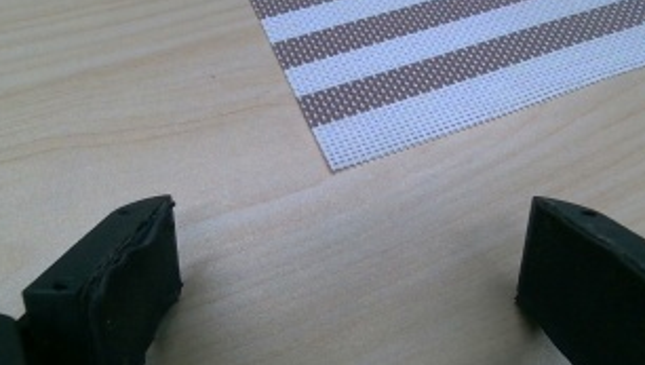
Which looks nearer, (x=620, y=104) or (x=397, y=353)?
(x=397, y=353)

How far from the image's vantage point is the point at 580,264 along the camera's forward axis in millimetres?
74

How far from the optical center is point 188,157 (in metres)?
0.120

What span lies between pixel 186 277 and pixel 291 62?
0.070 meters

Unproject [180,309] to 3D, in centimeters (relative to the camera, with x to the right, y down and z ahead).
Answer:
(-3.2, 2.8, 10.0)

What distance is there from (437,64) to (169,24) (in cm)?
8.4

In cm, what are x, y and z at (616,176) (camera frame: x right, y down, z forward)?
(7.6, -0.2, 12.0)

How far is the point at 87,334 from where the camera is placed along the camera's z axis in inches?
2.36

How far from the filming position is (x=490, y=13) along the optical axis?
0.491 feet

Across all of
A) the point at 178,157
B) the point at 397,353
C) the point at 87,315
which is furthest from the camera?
the point at 178,157

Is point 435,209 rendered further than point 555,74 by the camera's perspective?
No

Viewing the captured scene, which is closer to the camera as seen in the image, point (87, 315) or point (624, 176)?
point (87, 315)

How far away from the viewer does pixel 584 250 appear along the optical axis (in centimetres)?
7.3

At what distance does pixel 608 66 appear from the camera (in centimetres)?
13.9

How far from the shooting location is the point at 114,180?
11.6cm

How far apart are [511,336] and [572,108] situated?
0.070 meters

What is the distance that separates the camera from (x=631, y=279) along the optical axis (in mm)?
65

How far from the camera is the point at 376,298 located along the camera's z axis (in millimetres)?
102

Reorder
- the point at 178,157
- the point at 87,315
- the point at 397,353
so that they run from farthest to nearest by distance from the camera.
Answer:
the point at 178,157, the point at 397,353, the point at 87,315

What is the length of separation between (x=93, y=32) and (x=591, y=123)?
0.149 meters

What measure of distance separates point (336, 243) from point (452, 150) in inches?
1.62

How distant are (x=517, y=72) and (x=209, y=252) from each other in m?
0.102

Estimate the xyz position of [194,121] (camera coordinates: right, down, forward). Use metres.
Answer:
(-0.035, -0.017, 0.126)
